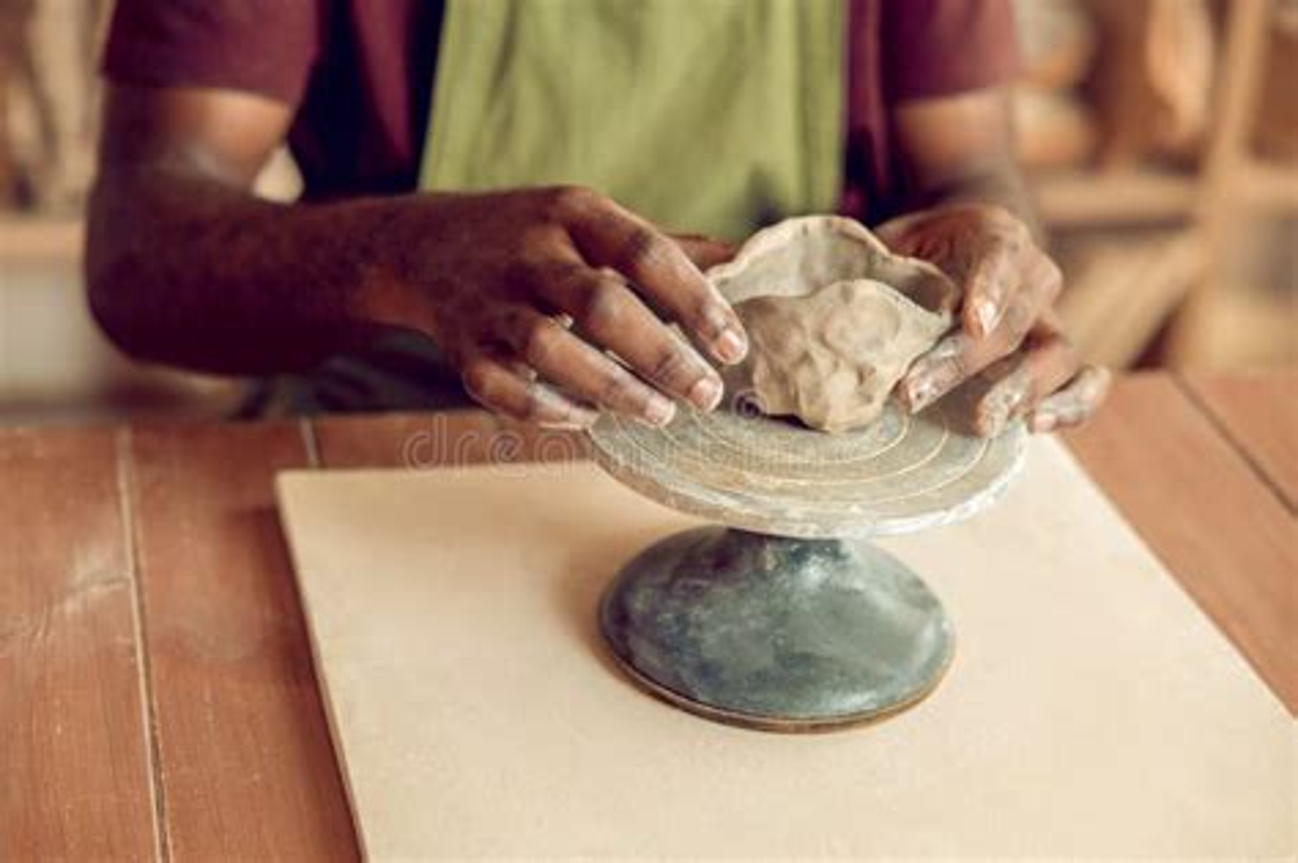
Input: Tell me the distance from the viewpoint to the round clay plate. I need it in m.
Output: 1.50
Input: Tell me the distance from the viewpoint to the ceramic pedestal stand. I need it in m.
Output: 1.55
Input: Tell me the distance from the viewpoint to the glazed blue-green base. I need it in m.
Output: 1.53
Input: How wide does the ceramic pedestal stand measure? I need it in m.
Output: 0.22
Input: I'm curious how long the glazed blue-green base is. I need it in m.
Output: 0.18
